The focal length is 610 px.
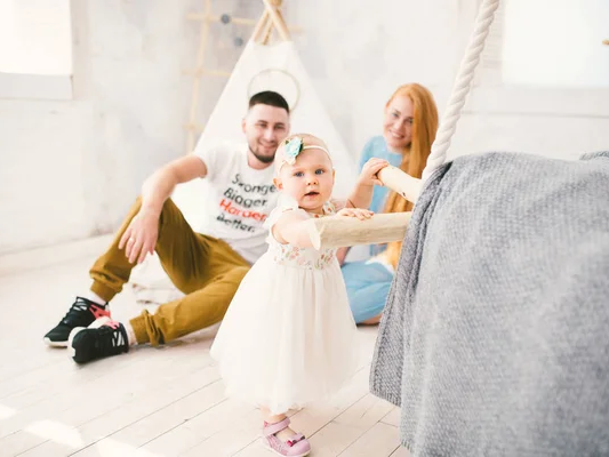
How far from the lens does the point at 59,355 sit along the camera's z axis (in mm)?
1806

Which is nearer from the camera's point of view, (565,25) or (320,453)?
(320,453)

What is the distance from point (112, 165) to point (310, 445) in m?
2.19

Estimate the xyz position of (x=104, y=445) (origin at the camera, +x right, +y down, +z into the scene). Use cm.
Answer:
(-43, 47, 132)

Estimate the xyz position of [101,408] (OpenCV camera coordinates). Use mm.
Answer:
(-497, 439, 1488)

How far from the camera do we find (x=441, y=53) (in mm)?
3118

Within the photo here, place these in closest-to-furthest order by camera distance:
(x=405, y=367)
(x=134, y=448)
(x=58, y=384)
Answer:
(x=405, y=367) → (x=134, y=448) → (x=58, y=384)

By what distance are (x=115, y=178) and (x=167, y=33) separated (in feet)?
2.83

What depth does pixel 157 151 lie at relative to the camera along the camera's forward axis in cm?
339

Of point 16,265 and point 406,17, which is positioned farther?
point 406,17

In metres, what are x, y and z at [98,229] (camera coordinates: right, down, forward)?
(-1.05, 0.00, 3.12)

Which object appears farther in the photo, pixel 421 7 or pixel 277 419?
pixel 421 7

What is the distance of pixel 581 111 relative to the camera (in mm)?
2807

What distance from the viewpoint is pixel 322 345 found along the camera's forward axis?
1.30 metres

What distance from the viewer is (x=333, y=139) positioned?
8.59ft

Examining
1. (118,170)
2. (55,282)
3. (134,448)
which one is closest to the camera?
(134,448)

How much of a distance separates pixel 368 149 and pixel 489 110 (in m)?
0.89

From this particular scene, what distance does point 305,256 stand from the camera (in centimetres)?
130

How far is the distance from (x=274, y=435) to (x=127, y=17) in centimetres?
248

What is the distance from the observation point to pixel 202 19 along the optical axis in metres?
3.40

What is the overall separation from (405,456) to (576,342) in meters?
0.79

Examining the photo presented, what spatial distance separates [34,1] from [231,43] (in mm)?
1247

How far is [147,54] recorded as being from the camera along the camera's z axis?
3245 mm
